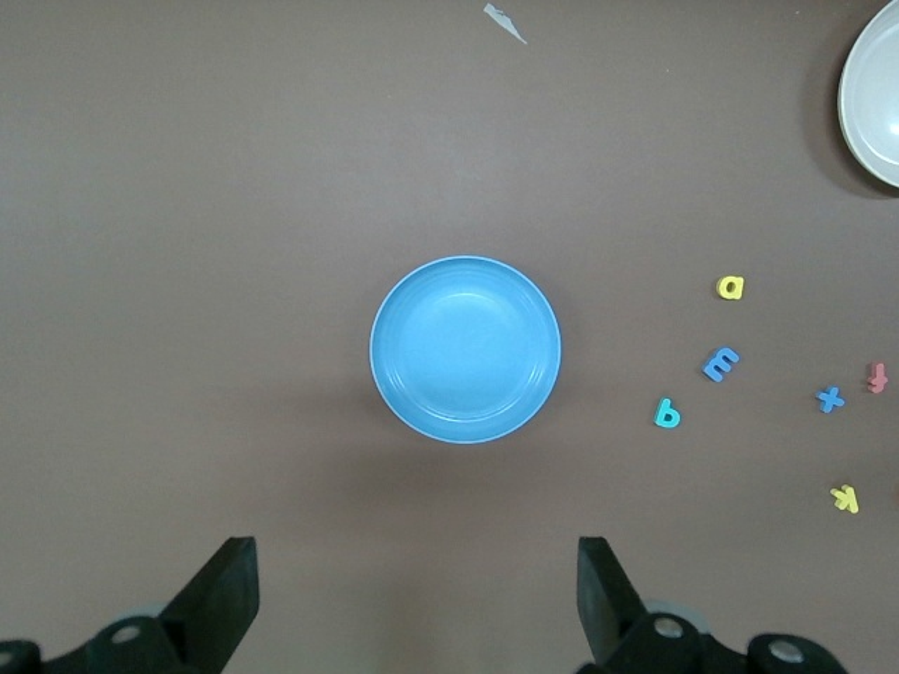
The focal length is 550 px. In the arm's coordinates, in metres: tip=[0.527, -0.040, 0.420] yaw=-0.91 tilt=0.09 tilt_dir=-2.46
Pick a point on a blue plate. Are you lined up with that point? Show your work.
Blue plate: at (467, 343)
Spot straight below the gripper: (443, 332)
Gap right in the image ≈ 0.025 m
Gap up in the image ≈ -0.012 m
Image right, in the arm's axes = (cos(yaw), sin(yaw)) = (cos(-0.91), sin(-0.91)) = (0.614, -0.790)
Image up, in the arm's axes = (-sin(yaw), cos(yaw)) = (0.790, 0.614)
Move = gap right × image right + gap up × image up = 0.025 × (0.614, -0.790) + (-0.012) × (0.790, 0.614) = (0.006, -0.027) m
Target = tip + move = (0.527, -0.040) + (0.006, -0.027) = (0.533, -0.067) m
Length of the move = √(0.006² + (-0.027)²) = 0.028 m
Lined up (within 0.02 m)? 0.028 ≥ 0.02, so no
